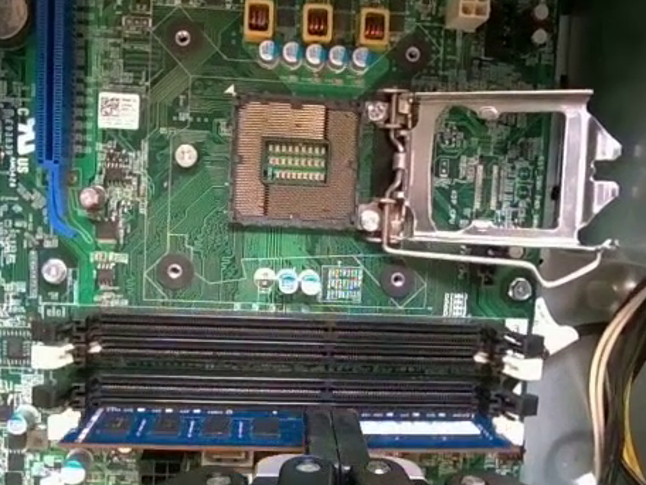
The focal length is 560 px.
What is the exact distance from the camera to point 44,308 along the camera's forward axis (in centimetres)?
17.7

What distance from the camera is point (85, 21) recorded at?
0.566 ft

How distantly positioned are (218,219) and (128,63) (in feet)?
0.187

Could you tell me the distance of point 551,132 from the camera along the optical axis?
7.52 inches

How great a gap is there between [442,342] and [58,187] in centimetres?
13.5

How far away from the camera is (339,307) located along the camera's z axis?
7.47 inches

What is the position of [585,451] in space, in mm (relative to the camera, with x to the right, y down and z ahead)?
(101, 80, 217)

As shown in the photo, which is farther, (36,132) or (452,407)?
(452,407)

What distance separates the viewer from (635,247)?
6.43 inches

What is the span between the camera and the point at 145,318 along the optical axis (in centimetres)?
17.6

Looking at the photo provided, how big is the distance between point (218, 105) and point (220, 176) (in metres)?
0.023

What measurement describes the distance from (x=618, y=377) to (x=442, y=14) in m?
0.142

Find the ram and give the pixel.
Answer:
(193, 428)

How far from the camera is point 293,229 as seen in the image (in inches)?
7.32

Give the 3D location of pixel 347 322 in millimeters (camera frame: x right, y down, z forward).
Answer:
(8, 26, 185)

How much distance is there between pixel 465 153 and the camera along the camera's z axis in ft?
0.627
